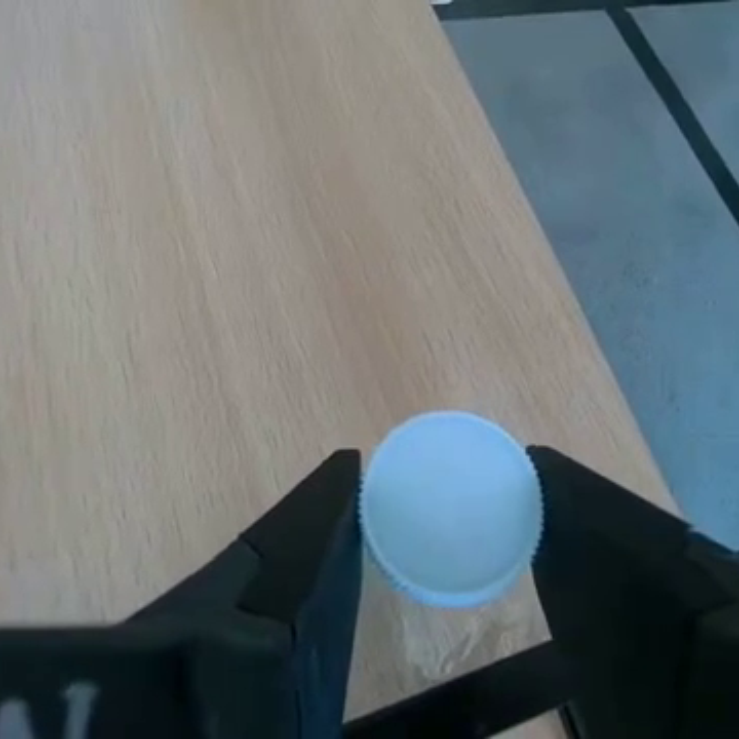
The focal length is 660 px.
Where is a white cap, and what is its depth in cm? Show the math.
Position in the image: (450, 485)
Edges: (450, 411), (450, 606)
Apparent size = 606 - 411 = 195 px
Physical size ~ 2.7 cm
Depth = focal length * physical size / apparent size = 660 * 2.7 / 195 = 9.1 cm
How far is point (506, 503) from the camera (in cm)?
9.5
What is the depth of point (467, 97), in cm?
22.3
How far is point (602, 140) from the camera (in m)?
1.630
